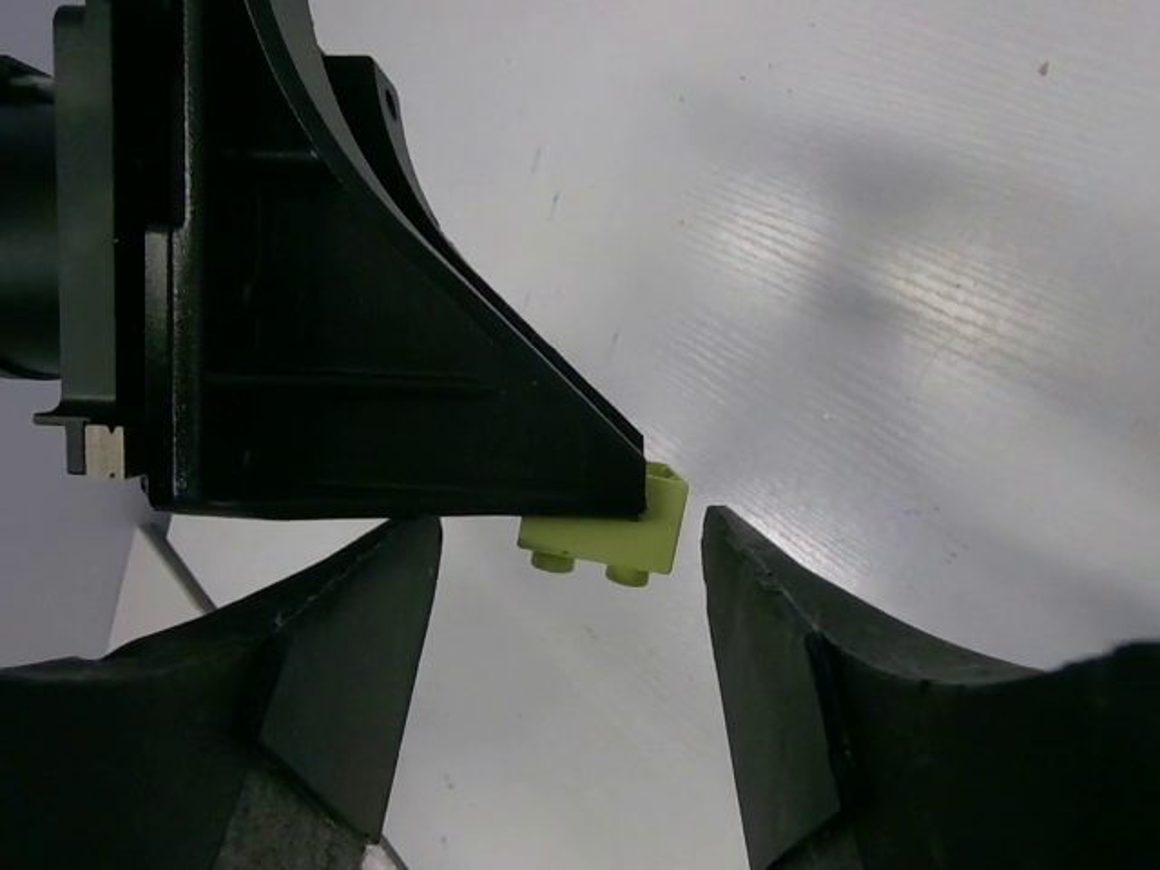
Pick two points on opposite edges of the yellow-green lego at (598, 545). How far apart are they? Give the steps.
True span ≈ 2.9 cm
Opposite edges: (544, 570), (684, 507)
Apparent span = √((684 - 544)² + (570 - 507)²) = 154 px
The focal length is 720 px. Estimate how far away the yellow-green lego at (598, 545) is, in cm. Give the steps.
Distance from the camera = focal length × true span / apparent span = 720 × 2.9 / 154 = 13.6 cm
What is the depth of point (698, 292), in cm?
32.8
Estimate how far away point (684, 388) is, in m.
0.34
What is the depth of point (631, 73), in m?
0.34
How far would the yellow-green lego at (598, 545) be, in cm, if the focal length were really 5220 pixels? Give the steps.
Distance from the camera = focal length × true span / apparent span = 5220 × 2.9 / 154 = 98.3 cm
